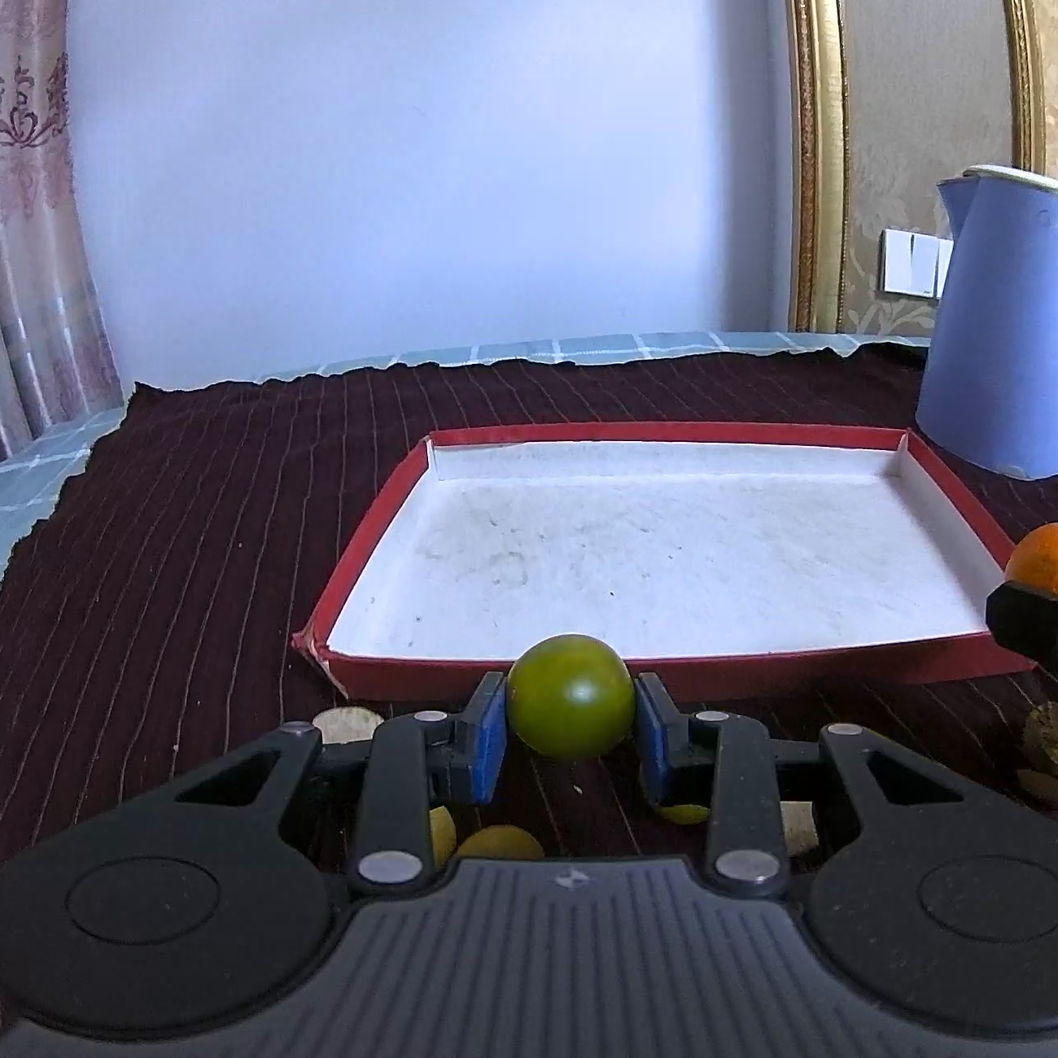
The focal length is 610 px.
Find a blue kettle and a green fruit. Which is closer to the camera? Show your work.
Blue kettle: pixel (1024, 326), depth ~ 32.1 cm
Green fruit: pixel (571, 696), depth ~ 13.0 cm
Comparison: 13.0 < 32.1
Closer to the camera: green fruit
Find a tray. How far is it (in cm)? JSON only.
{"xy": [739, 675], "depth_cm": 21.1}
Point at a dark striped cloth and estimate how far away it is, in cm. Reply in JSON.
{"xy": [194, 530], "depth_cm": 35.1}
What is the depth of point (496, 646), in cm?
25.8
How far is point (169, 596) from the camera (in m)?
0.292
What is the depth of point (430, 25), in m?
0.611
